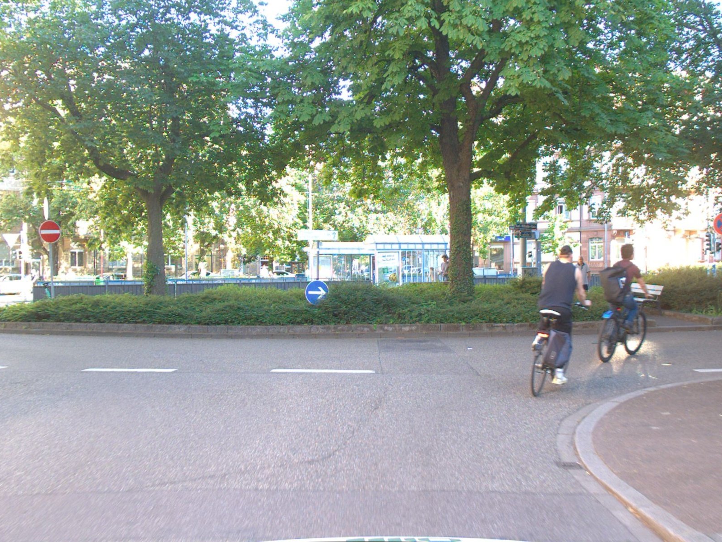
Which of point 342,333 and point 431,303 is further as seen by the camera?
point 431,303

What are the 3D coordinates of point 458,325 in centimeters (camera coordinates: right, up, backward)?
(227, -121, -1695)

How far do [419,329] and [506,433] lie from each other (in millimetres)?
10168

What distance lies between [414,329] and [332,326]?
1.93 m

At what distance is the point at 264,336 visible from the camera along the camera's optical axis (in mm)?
17232

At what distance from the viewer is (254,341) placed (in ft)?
52.1

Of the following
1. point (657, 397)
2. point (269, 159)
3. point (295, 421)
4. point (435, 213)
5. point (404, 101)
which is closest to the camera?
point (295, 421)

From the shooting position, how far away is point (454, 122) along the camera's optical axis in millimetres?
19818

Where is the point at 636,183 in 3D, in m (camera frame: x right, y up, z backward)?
(8.91, 2.71, -23.51)

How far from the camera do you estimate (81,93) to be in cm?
1774

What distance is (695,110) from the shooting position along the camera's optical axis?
67.2 ft

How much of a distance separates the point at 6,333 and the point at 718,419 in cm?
1836

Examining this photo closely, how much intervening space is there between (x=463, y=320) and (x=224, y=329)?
5720 millimetres

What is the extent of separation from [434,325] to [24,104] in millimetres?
13933

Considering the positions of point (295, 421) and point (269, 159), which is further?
point (269, 159)

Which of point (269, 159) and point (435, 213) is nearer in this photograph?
point (269, 159)

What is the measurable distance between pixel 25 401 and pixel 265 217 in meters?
45.1

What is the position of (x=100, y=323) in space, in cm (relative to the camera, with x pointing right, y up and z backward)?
(-684, -130, -1918)

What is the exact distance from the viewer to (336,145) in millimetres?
22371

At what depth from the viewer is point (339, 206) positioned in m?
54.6

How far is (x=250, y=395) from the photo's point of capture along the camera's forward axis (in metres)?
8.63

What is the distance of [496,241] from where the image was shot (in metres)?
73.0

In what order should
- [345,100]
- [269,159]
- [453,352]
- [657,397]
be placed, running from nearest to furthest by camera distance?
1. [657,397]
2. [453,352]
3. [345,100]
4. [269,159]
